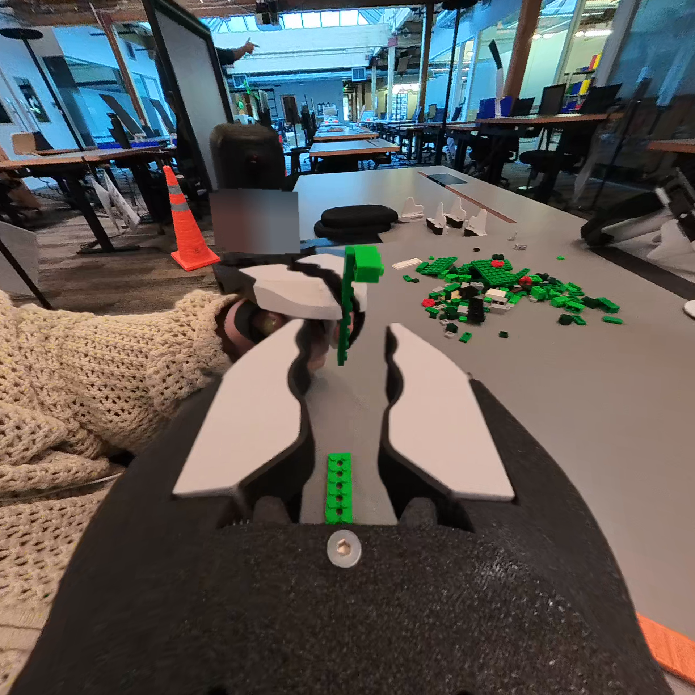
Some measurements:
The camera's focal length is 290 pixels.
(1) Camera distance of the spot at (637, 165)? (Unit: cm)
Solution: 365.4 centimetres
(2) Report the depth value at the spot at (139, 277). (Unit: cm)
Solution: 229.1 centimetres
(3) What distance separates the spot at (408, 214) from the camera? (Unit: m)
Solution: 0.739 metres
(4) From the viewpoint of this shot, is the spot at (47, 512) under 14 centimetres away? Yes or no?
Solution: no
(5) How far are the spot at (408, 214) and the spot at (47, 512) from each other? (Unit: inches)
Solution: 31.1 inches
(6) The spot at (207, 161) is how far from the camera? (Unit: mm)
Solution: 579 millimetres
